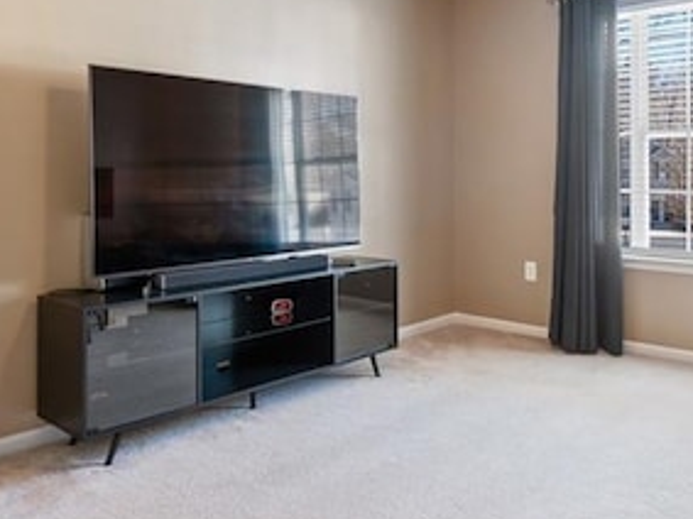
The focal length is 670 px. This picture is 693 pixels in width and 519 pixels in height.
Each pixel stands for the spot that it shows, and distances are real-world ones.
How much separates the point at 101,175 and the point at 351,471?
1464 mm

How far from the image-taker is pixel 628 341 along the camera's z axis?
396 cm

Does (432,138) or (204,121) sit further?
(432,138)

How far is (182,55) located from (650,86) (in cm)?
268

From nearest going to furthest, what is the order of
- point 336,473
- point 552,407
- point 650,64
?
point 336,473 < point 552,407 < point 650,64

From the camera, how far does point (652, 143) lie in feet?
12.5

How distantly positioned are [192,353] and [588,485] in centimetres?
162

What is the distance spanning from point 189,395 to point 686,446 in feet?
6.56

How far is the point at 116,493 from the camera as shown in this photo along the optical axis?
2515 millimetres

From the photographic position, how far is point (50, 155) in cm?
286

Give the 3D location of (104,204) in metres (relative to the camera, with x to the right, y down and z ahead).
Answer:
(-0.91, -0.23, 2.71)

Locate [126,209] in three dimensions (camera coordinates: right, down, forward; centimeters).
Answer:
(-85, -22, 277)

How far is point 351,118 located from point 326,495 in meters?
2.04

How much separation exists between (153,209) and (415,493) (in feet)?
4.93

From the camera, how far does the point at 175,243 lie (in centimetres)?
293

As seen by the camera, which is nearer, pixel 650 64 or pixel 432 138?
pixel 650 64

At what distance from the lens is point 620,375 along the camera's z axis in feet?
11.6

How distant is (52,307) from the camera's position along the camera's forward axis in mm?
2781

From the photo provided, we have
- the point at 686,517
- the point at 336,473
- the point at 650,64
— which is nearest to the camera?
the point at 686,517

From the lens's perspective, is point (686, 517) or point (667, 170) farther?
point (667, 170)

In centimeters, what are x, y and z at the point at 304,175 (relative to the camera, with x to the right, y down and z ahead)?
(-19, -45, 345)

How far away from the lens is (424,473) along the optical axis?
253 cm

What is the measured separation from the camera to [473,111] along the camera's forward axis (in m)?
4.58
